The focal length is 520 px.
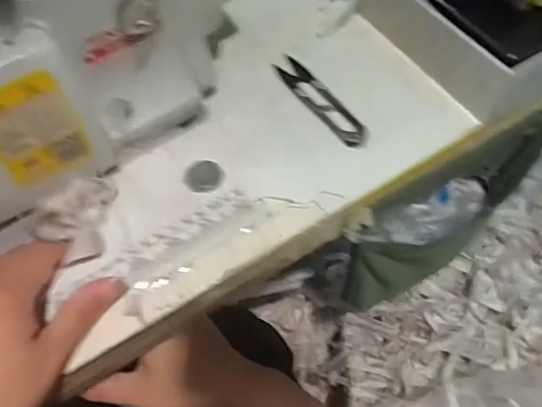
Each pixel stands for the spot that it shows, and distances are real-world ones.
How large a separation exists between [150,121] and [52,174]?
80 mm

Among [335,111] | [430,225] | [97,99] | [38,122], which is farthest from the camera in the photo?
[430,225]

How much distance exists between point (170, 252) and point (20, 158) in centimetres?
10.5

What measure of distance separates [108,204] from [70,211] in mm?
25

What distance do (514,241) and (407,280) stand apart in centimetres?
28.5

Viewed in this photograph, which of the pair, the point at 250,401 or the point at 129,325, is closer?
the point at 129,325

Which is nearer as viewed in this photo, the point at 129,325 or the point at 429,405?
the point at 129,325

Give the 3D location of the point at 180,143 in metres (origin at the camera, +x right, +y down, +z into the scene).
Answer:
(-0.066, -0.044, 0.382)

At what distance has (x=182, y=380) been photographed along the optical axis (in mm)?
355

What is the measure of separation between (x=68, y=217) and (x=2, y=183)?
0.144 ft

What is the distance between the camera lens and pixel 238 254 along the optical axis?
33.3cm

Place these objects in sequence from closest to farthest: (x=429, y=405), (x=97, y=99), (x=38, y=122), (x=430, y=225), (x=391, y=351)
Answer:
(x=38, y=122)
(x=97, y=99)
(x=430, y=225)
(x=429, y=405)
(x=391, y=351)

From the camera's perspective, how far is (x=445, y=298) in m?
0.677

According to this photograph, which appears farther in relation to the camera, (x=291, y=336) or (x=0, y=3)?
(x=291, y=336)

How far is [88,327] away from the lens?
11.80 inches

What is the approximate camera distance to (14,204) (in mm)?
325

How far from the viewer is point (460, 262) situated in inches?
26.74

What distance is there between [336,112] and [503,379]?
45.0cm

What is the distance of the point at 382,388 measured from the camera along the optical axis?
672mm

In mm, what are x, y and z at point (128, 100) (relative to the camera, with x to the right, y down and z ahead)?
(-97, -70, 355)

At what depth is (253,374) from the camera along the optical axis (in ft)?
1.180

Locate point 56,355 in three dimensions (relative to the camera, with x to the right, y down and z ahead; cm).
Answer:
(-11.6, 8.2, 28.2)

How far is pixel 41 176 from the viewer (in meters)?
0.321
